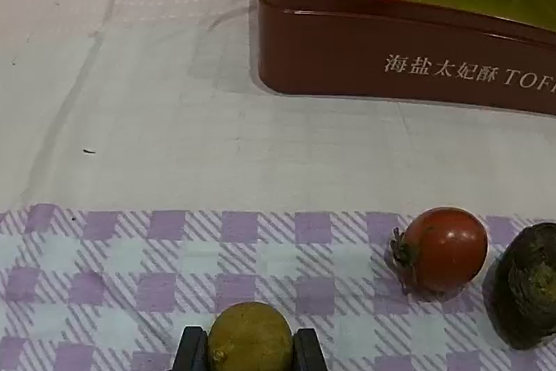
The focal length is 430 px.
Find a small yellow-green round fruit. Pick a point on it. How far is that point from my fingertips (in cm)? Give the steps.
Where the fingertips would meet: pixel (245, 339), depth ≈ 13.1 cm
Small yellow-green round fruit: pixel (248, 348), depth ≈ 11.0 cm
Ahead = object depth - fingertip depth = 11.0 - 13.1 = -2.1 cm
Right of the fingertips ≈ 0.1 cm
Down from the fingertips ≈ -0.3 cm
Total distance = sqrt(ahead^2 + right^2 + down^2) = sqrt((-2.1)^2 + 0.1^2 + (-0.3)^2) = 2.1 cm
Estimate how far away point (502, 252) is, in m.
0.143
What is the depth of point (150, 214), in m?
0.153
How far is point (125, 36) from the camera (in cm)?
21.1
